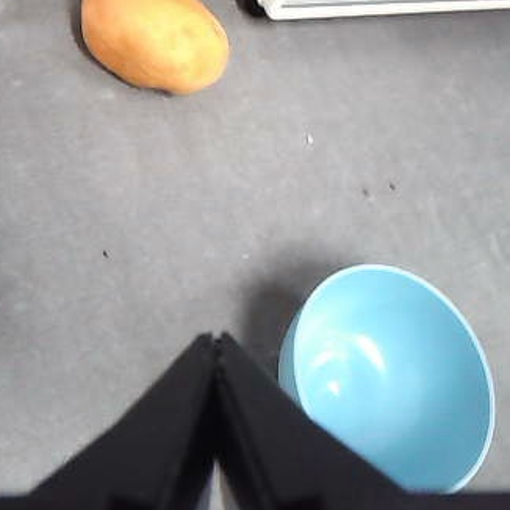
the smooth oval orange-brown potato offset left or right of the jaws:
Left: 4.1 cm.
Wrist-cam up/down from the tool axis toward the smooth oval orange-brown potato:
Up.
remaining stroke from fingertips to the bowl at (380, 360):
25.5 cm.
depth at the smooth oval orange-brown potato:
40.9 cm.
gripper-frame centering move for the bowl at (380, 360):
Right: 9.7 cm, then down: 15.5 cm.
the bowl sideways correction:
Right: 9.7 cm.
